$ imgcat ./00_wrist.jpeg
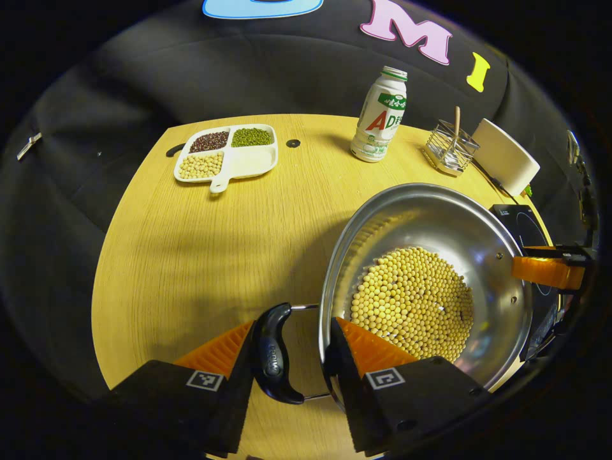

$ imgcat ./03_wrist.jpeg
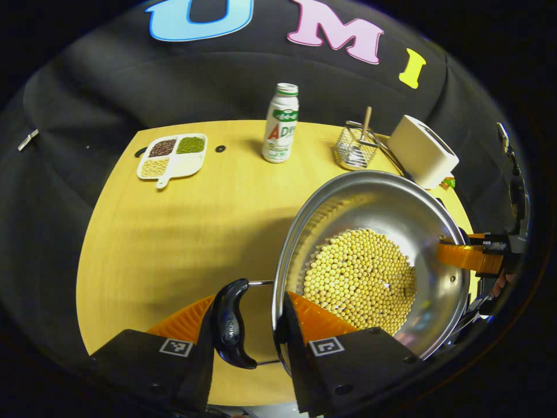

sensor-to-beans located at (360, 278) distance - 8 in.
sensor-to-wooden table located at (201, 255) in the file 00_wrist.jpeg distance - 8 in.
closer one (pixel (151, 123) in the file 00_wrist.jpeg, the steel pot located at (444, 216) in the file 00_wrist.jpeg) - The steel pot located at (444, 216) in the file 00_wrist.jpeg.
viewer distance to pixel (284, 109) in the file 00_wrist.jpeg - 17 in.
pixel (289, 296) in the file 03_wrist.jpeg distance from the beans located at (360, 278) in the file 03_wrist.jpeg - 5 in.
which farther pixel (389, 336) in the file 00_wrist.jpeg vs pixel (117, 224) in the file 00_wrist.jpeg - Pixel (117, 224) in the file 00_wrist.jpeg.
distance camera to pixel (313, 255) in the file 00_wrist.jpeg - 9 in.
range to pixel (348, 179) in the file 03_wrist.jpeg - 7 in.
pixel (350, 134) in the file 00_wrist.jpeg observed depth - 15 in.
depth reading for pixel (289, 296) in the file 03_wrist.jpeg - 5 in.
